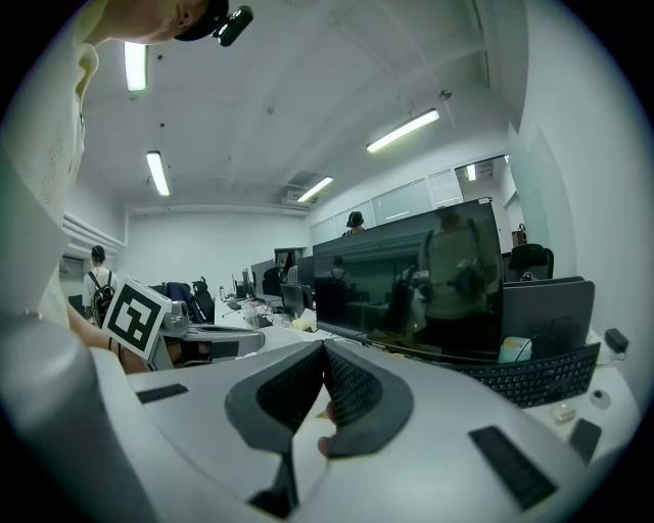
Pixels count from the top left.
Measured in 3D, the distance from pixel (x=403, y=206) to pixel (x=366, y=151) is 1.5 meters.
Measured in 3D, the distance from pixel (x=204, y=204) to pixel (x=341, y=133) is 3.4 meters.
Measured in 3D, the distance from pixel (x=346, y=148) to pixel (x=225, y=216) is 3.4 meters.
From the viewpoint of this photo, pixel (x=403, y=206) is 2.6 meters away.
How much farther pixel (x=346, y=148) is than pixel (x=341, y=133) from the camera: 0.5 meters.
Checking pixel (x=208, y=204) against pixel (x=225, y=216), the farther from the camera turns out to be pixel (x=225, y=216).
